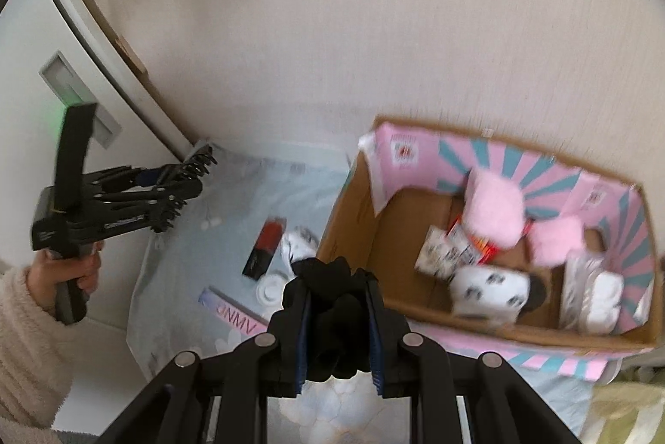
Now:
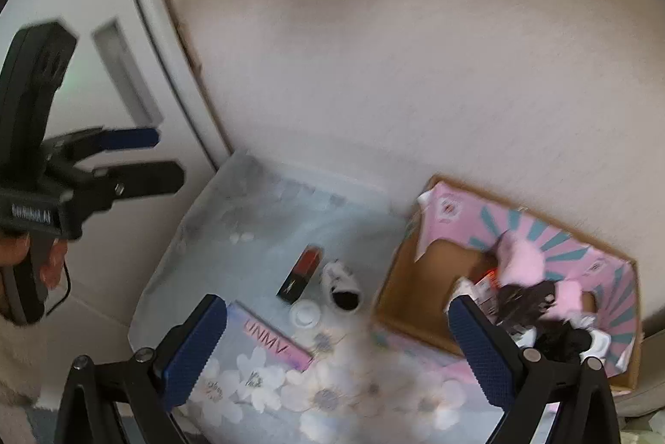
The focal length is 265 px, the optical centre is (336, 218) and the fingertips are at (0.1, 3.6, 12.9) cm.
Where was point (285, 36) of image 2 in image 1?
[202, 19]
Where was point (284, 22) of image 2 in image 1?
[196, 7]
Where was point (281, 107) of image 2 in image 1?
[220, 87]
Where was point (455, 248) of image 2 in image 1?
[424, 195]
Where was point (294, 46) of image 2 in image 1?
[213, 25]
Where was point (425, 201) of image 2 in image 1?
[366, 147]
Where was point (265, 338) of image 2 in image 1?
[236, 319]
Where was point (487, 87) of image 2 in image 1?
[403, 4]
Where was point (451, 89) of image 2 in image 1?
[365, 19]
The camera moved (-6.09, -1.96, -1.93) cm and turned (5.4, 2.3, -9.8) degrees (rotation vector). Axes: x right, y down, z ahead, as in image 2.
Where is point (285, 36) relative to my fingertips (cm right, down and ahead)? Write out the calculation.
Match in image 1: (202, 19)
Lens distortion: too large to triangulate
Depth by eye ~ 22.9 cm
Right of the camera ~ -5.4 cm
Down from the camera ~ -19.3 cm
From the fingertips = (right, down, depth) - fingertips = (-5.4, -19.3, 22.9) - (0.1, 3.6, 12.9) = (-5.5, -22.9, 10.0) cm
Between the fingers? no
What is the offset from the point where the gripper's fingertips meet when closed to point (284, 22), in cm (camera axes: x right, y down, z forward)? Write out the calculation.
Match in image 1: (196, 7)
Lens distortion: too large to triangulate
Depth by eye ~ 21.4 cm
Right of the camera ~ -5.4 cm
Down from the camera ~ -20.2 cm
From the fingertips = (right, down, depth) - fingertips = (-5.4, -20.2, 21.4) - (0.1, 3.6, 12.9) = (-5.5, -23.8, 8.5) cm
Between the fingers? no
